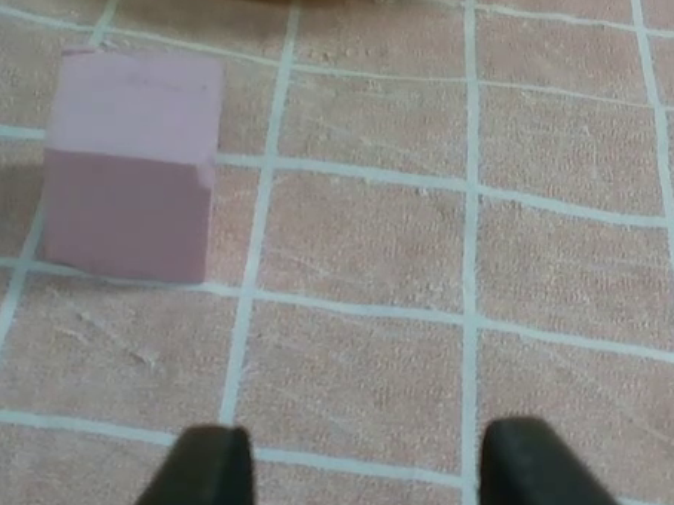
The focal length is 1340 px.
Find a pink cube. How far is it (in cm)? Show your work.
Location: (132, 162)
Opposite edges: (120, 278), (138, 52)
Size in pixels = √((138 − 120)² + (278 − 52)²) = 227 px
True size ≈ 4.8 cm
Depth = focal length × true size ÷ size in pixels = 1340 × 4.8 ÷ 227 = 28.3 cm
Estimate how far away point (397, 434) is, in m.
0.265
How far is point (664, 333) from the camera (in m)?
0.292
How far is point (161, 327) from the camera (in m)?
0.279
